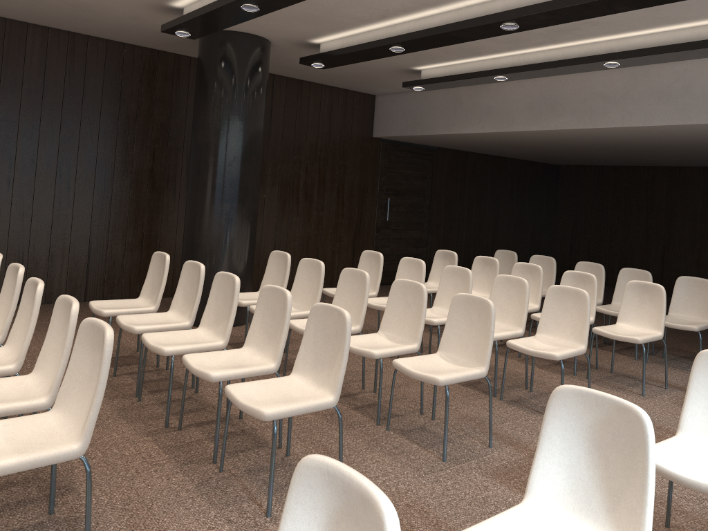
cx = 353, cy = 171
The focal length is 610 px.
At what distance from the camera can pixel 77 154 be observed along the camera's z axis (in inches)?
280

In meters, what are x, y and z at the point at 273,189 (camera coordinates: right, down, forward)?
(-1.17, 0.26, 8.79)

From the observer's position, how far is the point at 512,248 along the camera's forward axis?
12416mm

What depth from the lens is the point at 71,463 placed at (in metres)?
3.18

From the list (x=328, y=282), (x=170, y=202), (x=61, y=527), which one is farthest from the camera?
(x=328, y=282)

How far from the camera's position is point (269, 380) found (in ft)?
10.8

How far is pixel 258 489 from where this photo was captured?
305 cm

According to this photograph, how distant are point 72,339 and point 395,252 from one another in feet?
25.7

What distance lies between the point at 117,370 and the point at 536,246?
10.0m

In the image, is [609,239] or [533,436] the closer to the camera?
[533,436]

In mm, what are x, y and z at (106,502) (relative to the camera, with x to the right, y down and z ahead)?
(-1152, 1540, 2825)

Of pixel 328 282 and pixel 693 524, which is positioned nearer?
pixel 693 524

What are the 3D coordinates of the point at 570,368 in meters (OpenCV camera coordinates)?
(2.06, 1.87, 5.76)

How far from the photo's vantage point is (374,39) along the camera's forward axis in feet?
19.7

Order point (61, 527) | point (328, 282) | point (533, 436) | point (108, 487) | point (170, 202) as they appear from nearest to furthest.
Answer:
point (61, 527) → point (108, 487) → point (533, 436) → point (170, 202) → point (328, 282)

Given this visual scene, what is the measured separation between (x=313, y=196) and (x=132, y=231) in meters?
2.77

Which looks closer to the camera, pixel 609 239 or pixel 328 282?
pixel 328 282

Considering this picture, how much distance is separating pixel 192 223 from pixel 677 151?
270 inches

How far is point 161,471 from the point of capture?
10.4 ft

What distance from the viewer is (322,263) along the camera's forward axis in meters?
5.37

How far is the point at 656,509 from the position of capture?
3130mm

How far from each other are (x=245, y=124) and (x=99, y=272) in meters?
2.67

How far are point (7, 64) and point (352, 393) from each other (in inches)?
203
